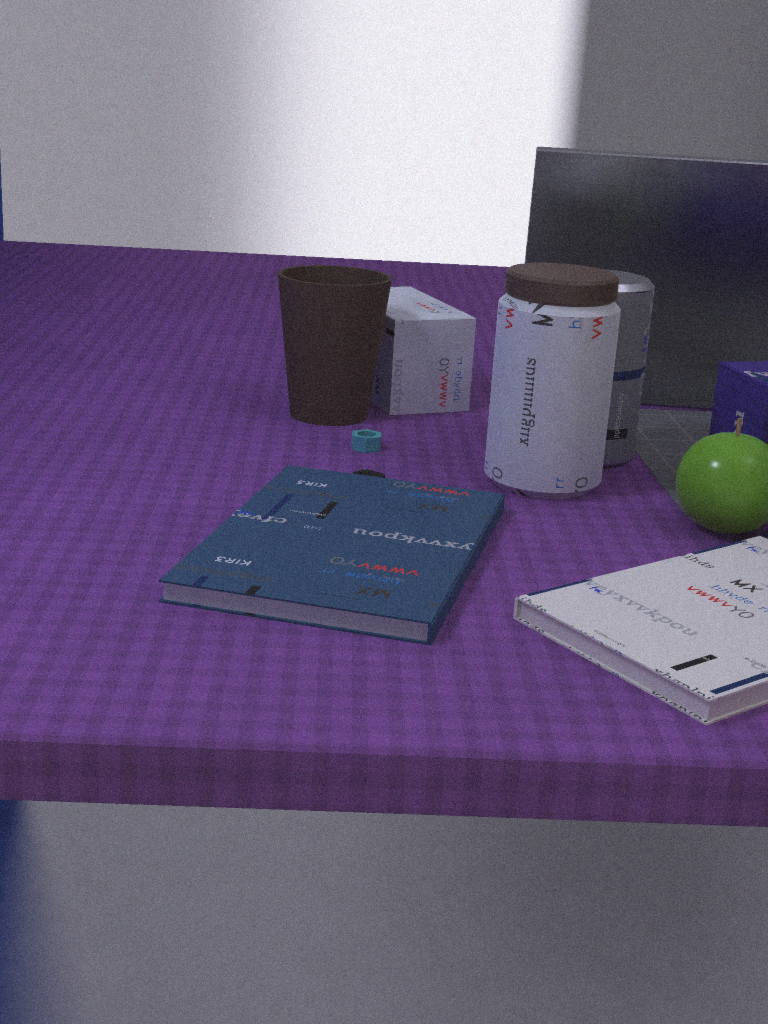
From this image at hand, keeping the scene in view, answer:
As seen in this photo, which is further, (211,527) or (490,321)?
(490,321)

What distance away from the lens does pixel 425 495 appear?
2.561 ft

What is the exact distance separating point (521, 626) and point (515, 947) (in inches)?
40.90

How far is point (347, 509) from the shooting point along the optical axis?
750 mm

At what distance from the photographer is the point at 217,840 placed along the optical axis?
174.4 cm

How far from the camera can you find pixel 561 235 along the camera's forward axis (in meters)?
0.978

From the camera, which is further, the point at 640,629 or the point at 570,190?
the point at 570,190

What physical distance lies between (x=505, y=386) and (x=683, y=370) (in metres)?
0.271

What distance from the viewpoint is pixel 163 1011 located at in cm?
143.8

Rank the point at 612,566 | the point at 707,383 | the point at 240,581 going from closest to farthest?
the point at 240,581, the point at 612,566, the point at 707,383

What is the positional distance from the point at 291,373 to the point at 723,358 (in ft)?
1.089

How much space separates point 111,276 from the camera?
4.741ft

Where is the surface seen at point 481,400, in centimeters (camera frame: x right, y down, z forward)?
(7.5, -8.6, 103.8)

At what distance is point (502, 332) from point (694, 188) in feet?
0.793

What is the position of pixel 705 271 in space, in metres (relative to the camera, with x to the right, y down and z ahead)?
(0.235, -0.176, 0.985)

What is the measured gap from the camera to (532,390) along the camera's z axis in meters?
0.797

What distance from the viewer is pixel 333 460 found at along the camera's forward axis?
0.872 metres

